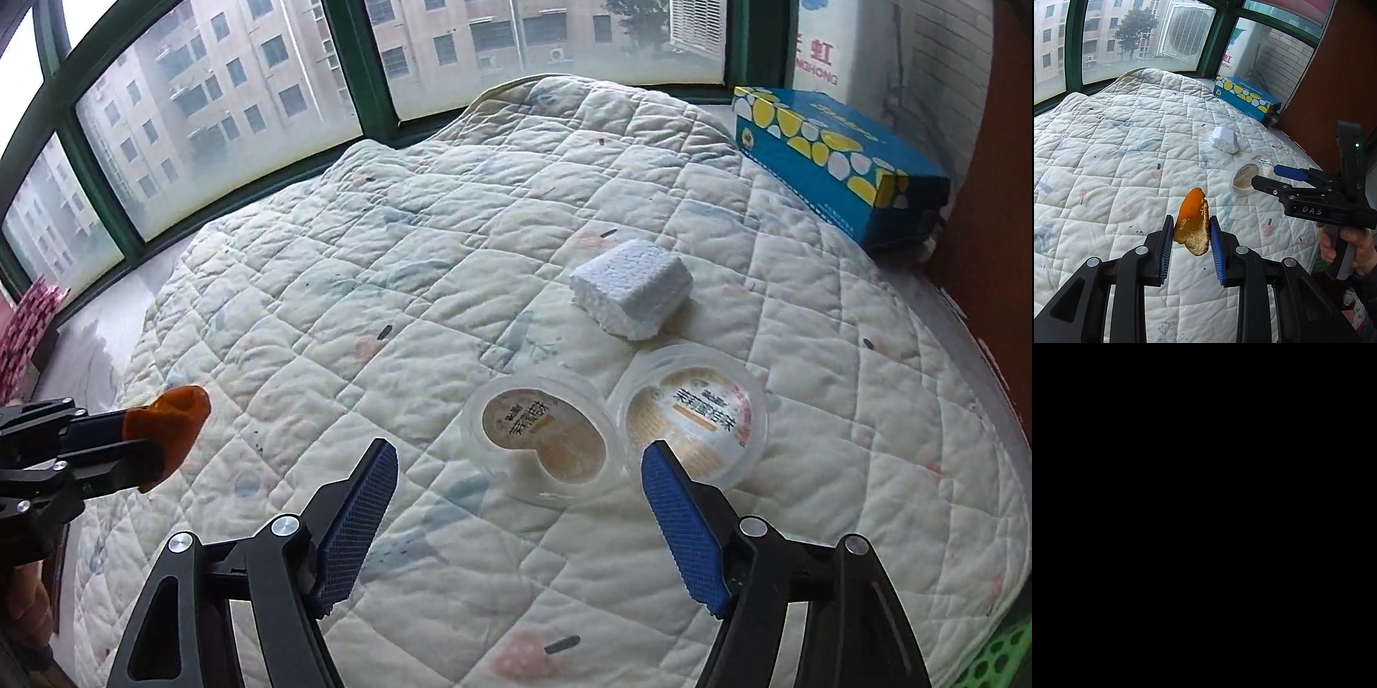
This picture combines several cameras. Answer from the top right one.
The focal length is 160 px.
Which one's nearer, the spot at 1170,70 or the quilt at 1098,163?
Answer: The quilt at 1098,163
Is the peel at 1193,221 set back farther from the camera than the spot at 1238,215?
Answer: No
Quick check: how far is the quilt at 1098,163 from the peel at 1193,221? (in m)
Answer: Approx. 0.218 m
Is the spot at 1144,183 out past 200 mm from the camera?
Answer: Yes
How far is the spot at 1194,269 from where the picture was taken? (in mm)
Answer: Approx. 179 mm
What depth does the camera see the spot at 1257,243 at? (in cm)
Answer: Approx. 23.1 cm
